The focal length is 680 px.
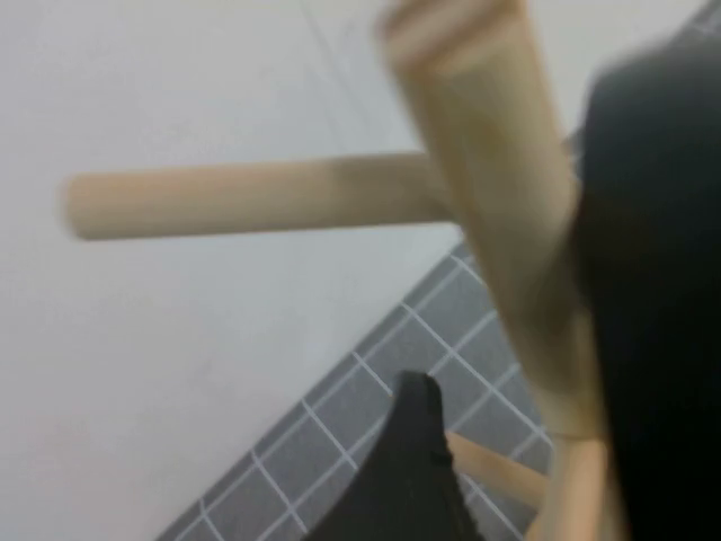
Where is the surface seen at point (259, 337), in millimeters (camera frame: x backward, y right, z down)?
(-502, -76, 44)

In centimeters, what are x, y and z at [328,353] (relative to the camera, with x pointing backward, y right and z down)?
(-54.7, -2.8, 6.1)

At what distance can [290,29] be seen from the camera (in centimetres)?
42.2

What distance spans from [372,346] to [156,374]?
17.8cm

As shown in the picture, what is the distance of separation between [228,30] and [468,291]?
0.266m

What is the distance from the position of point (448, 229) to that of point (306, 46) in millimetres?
204

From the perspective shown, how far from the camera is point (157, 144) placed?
1.293 ft

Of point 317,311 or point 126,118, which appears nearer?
point 126,118

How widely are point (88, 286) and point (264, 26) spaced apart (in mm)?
186

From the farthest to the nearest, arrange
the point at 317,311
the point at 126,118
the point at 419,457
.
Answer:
the point at 317,311
the point at 126,118
the point at 419,457

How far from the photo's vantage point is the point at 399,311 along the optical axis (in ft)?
1.865

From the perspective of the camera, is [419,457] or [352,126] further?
[352,126]

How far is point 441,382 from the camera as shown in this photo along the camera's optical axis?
0.509m

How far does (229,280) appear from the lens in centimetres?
46.7

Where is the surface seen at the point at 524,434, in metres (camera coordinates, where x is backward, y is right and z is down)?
(-0.453, 0.106, 0.104)

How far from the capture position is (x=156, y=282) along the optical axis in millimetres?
432

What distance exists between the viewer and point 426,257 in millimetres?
568

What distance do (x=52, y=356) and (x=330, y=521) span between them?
381 millimetres

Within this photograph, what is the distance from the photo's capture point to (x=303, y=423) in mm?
552

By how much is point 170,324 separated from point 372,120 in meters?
0.196

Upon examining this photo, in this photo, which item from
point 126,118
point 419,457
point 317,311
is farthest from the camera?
point 317,311

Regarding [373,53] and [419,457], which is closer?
[419,457]

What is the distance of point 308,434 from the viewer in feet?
1.782
